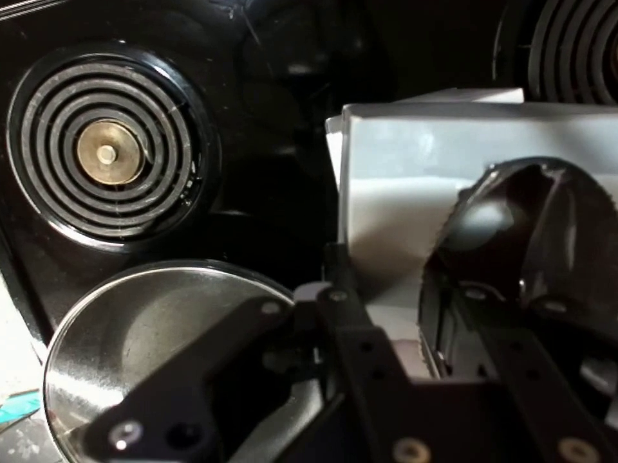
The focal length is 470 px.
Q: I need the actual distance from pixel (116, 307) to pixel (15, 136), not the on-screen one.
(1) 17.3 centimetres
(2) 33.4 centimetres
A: (1)
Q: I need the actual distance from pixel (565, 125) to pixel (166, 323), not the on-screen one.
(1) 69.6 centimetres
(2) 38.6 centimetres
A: (2)
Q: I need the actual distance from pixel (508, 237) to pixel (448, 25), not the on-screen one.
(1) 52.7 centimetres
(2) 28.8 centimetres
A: (2)
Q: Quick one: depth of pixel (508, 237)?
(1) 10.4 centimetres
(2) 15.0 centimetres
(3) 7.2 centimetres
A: (2)
